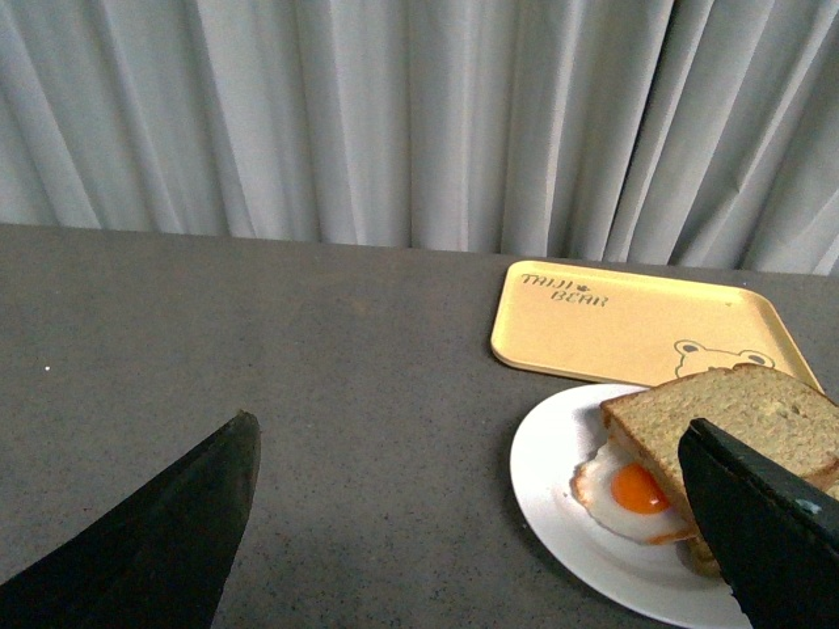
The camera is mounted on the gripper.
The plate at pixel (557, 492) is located 31 cm from the end effector's fingertips.
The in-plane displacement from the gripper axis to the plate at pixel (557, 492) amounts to 9 cm right and 23 cm down.
